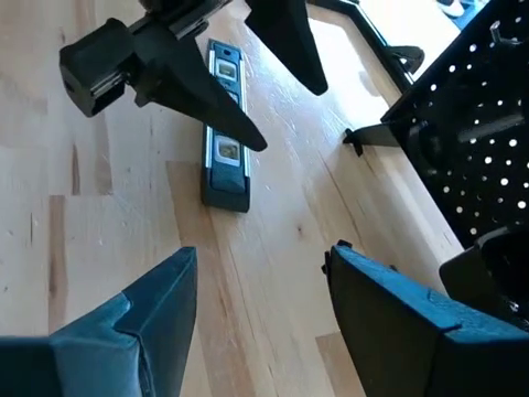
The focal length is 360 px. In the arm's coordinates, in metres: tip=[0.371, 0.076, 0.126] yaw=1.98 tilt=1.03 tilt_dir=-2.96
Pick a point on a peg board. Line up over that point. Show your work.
Peg board: pixel (507, 186)
Where the gripper would land: (167, 357)
Error right in the picture ≈ 0.284 m
Error up in the picture ≈ 0.154 m
Picture right, in the arm's axes = (cos(yaw), sin(yaw)) = (cos(1.98), sin(1.98)) = (-0.398, 0.917)
Picture up, in the arm's axes = (-sin(yaw), cos(yaw)) = (-0.917, -0.398)
Move = error right × picture right + error up × picture up = 0.284 × (-0.398, 0.917) + 0.154 × (-0.917, -0.398) = (-0.254, 0.199) m
Target = tip + move = (0.371, 0.076) + (-0.254, 0.199) = (0.117, 0.275) m
Distance to move = √((-0.254)² + 0.199²) = 0.323 m
Lined up before the move (within 0.02 m)? 0.323 ≥ 0.02, so no
